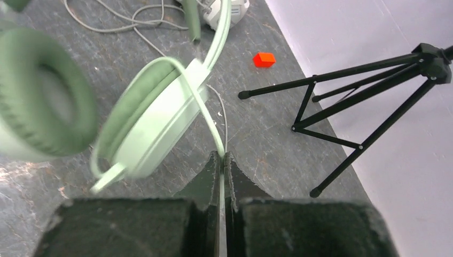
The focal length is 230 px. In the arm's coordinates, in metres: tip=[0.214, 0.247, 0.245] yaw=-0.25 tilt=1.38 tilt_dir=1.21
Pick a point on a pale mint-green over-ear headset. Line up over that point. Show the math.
Pale mint-green over-ear headset: pixel (47, 129)
Going straight down, the gripper lands at: (140, 203)
Gap right in the image ≈ -0.102 m
Gap up in the image ≈ 0.014 m
Image right, in the arm's axes = (cos(yaw), sin(yaw)) = (cos(-0.25), sin(-0.25)) = (0.969, -0.247)
Image up, in the arm's axes = (-sin(yaw), cos(yaw)) = (0.247, 0.969)
Move = gap right × image right + gap up × image up = -0.102 × (0.969, -0.247) + 0.014 × (0.247, 0.969) = (-0.095, 0.039) m
Target = tip + move = (0.214, 0.247) + (-0.095, 0.039) = (0.119, 0.286) m
Distance to move = √((-0.095)² + 0.039²) = 0.103 m
Already lined up (within 0.02 m)? 0.103 ≥ 0.02, so no
